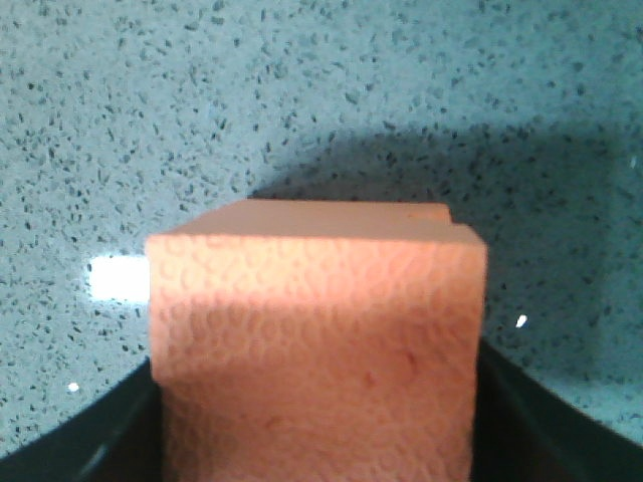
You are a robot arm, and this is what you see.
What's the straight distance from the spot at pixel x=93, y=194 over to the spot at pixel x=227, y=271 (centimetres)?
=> 9.2 centimetres
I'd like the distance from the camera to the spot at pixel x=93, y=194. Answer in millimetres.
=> It's 157 millimetres away.
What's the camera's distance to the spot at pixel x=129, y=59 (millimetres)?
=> The camera is 149 millimetres from the spot at pixel x=129, y=59.
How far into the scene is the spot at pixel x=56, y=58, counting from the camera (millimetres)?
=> 152 millimetres or so.
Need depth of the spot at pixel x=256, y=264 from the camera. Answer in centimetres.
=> 8.5 centimetres or so.
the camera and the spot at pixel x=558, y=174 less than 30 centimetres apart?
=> Yep.
